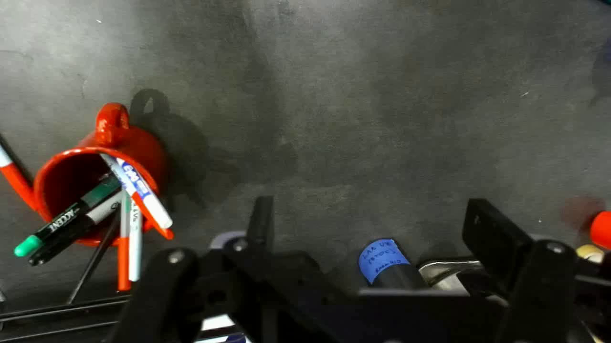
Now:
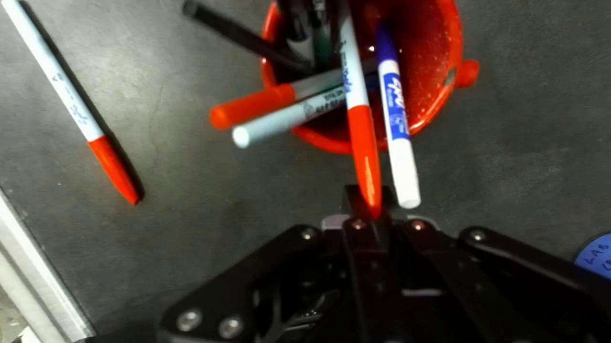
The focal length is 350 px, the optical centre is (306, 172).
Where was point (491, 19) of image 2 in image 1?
[291, 104]
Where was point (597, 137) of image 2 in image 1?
[368, 179]
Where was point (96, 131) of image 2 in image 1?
[3, 159]
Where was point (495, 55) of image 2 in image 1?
[296, 125]
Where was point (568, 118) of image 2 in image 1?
[348, 167]
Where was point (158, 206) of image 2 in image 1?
hidden
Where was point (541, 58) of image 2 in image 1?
[327, 129]
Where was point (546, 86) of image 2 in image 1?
[332, 146]
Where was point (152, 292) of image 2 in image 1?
[50, 271]
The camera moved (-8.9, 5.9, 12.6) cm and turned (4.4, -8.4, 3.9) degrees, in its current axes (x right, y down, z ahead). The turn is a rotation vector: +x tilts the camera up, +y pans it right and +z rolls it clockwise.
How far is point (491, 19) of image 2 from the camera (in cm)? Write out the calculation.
In image 1: (291, 104)
Lens distortion: small
Corrected for the turn = (291, 104) rotated by (-4.4, 8.4, -3.9) degrees = (339, 131)
Shift in x = 339 - 491 = -152 px
Pixels from centre = 339 - 306 = 33 px
Depth = (focal length * move right - pixels from centre * move ahead) / shift = (350 * (-8.9) - 33 * 12.6) / (-152) = (-3115 - 415.8) / (-152) = -3530.8 / (-152) = 23.2 cm
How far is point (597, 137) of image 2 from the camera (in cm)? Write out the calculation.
In image 1: (368, 179)
Lens distortion: small
Corrected for the turn = (368, 179) rotated by (-4.4, 8.4, -3.9) degrees = (424, 201)
Shift in x = 424 - 597 = -173 px
Pixels from centre = 424 - 306 = 118 px
Depth = (focal length * move right - pixels from centre * move ahead) / shift = (350 * (-8.9) - 118 * 12.6) / (-173) = (-3115 - 1486.8) / (-173) = -4601.8 / (-173) = 26.6 cm
